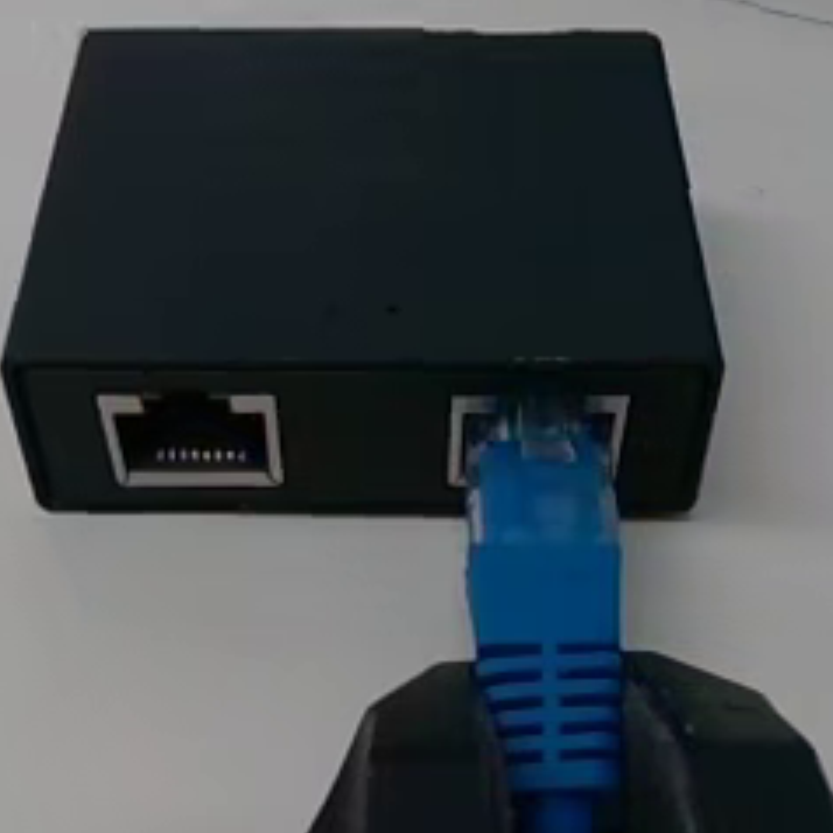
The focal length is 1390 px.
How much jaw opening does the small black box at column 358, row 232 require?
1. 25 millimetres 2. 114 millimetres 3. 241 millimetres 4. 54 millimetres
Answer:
4.
